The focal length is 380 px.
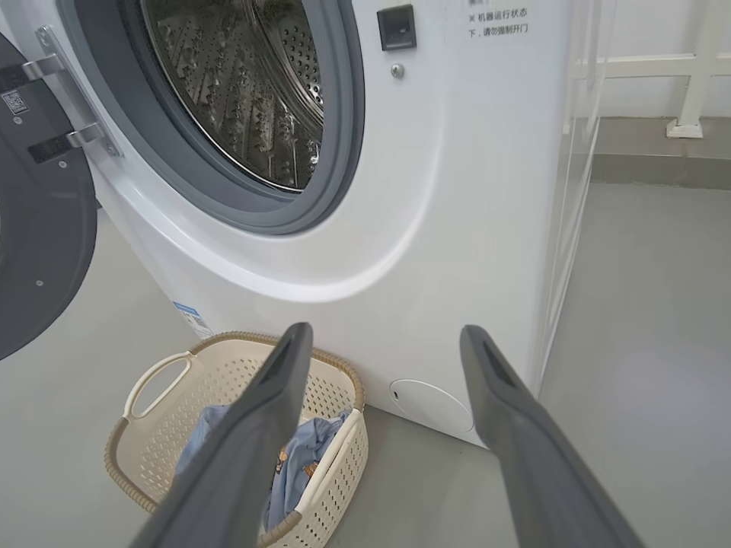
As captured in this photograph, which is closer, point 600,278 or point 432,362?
point 432,362

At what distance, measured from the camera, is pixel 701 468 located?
0.385 meters

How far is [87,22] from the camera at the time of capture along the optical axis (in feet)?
1.107

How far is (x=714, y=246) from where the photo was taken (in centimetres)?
63.9

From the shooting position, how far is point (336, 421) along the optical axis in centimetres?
41.1

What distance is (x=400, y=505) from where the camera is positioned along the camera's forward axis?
0.430m

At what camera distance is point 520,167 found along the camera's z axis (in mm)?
208

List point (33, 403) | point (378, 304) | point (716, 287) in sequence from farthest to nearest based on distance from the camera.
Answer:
point (33, 403)
point (716, 287)
point (378, 304)

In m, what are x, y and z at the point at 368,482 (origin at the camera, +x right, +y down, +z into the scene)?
(0.004, 0.258, 0.458)

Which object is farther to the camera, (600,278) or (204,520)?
(600,278)

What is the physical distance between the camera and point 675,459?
0.399 metres

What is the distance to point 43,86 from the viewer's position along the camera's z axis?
0.372 meters

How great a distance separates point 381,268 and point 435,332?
7.8 centimetres

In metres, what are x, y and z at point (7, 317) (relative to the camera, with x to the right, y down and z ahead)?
(-0.422, 0.052, 0.435)

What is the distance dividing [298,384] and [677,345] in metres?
0.629

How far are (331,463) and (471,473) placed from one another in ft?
0.642

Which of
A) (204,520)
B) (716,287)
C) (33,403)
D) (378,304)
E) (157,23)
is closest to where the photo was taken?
(204,520)

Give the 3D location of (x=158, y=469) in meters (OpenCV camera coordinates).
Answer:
(-0.257, 0.245, 0.463)

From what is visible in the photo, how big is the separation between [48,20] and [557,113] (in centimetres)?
46.2

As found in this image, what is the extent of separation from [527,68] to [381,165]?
121 millimetres

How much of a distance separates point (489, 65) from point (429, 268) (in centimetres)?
14.8

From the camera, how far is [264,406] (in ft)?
0.234

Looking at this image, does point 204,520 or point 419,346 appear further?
point 419,346
